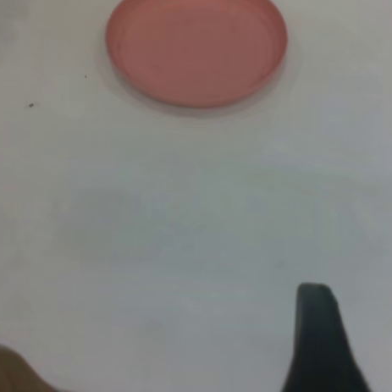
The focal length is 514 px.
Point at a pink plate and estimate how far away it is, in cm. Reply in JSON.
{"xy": [196, 43], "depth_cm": 59.5}
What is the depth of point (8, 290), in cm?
44.9
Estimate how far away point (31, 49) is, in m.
0.59
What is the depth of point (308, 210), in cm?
49.2
